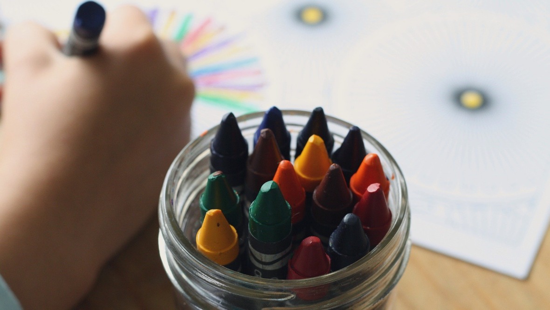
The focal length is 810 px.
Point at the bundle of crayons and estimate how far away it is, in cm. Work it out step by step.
Pixel: (291, 200)
Opposite edges: (199, 204), (387, 195)
Size in pixels = √((387 - 199)² + (204 - 195)²) = 188 px
True size ≈ 5.0 cm
Distance from the camera = focal length × true size / size in pixels = 810 × 5.0 / 188 = 21.5 cm
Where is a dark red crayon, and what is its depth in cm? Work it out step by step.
Pixel: (330, 203)
Opposite edges: (323, 243), (339, 166)
Size in pixels = √((339 - 323)² + (243 - 166)²) = 79 px
True size ≈ 2.1 cm
Distance from the camera = focal length × true size / size in pixels = 810 × 2.1 / 79 = 21.5 cm
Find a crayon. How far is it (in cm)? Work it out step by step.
Pixel: (269, 233)
Opposite edges: (268, 277), (271, 181)
Size in pixels = √((271 - 268)² + (277 - 181)²) = 96 px
True size ≈ 2.5 cm
Distance from the camera = focal length × true size / size in pixels = 810 × 2.5 / 96 = 21.1 cm
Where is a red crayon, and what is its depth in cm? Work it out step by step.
Pixel: (374, 213)
Opposite edges: (370, 184), (376, 245)
Size in pixels = √((376 - 370)² + (245 - 184)²) = 61 px
True size ≈ 1.6 cm
Distance from the camera = focal length × true size / size in pixels = 810 × 1.6 / 61 = 21.2 cm
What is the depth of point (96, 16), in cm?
26.5
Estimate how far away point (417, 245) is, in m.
0.28
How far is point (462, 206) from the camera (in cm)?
29.2
